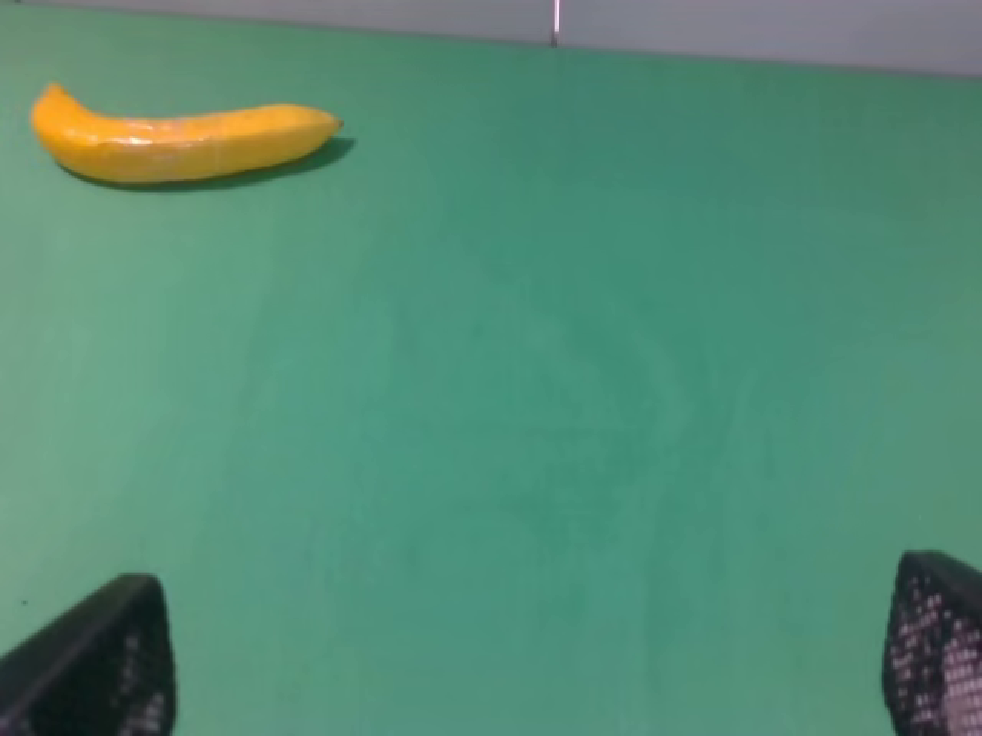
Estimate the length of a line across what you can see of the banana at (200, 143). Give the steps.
Physical size: about 16.2 cm
Edges: (34, 130), (311, 153)
Size in pixels = sqrt((311 - 34)^2 + (153 - 130)^2) = 278 px
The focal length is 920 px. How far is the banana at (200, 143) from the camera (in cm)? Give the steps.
Depth = focal length * physical size / size in pixels = 920 * 16.2 / 278 = 53.6 cm
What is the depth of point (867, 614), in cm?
37.3
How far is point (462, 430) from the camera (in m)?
0.44
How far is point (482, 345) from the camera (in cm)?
47.3
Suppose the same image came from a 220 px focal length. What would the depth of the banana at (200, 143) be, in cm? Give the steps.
Depth = focal length * physical size / size in pixels = 220 * 16.2 / 278 = 12.8 cm
